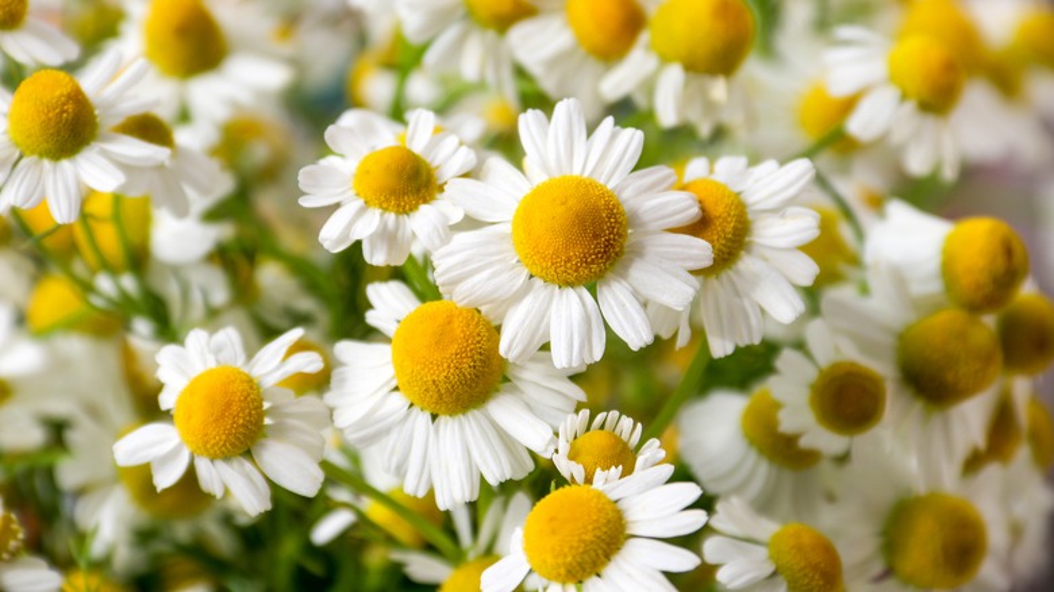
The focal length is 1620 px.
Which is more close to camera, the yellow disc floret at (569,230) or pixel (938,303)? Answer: the yellow disc floret at (569,230)
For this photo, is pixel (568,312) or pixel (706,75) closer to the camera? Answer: pixel (568,312)
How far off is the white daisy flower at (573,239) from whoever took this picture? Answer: 5.4 inches
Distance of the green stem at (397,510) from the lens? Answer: 5.8 inches
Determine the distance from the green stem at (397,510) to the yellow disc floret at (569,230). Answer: 1.2 inches
